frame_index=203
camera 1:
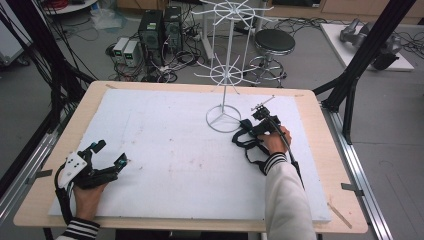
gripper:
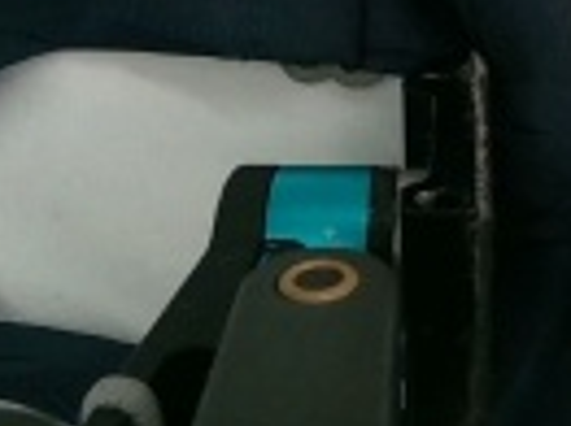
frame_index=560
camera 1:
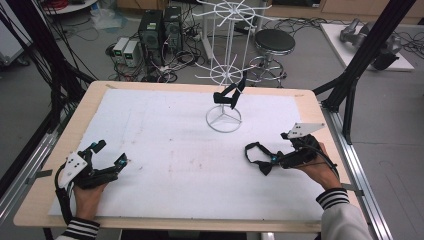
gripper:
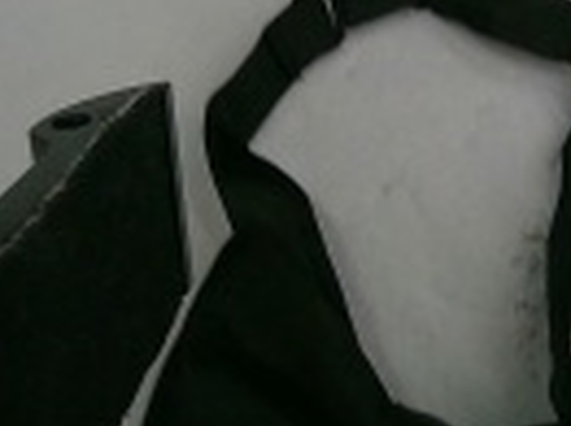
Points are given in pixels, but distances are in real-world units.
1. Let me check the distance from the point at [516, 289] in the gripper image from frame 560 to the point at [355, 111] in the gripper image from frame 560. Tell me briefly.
Somewhere around 4.9cm.
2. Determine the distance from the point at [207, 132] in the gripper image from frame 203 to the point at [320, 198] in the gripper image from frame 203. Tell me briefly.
roughly 3.7cm
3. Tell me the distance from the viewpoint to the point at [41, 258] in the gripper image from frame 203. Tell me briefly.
I'd say 11.9cm.
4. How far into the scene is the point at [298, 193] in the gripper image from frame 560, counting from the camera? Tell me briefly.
17.5cm from the camera.
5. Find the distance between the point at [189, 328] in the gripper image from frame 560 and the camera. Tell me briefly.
16.6cm, roughly.
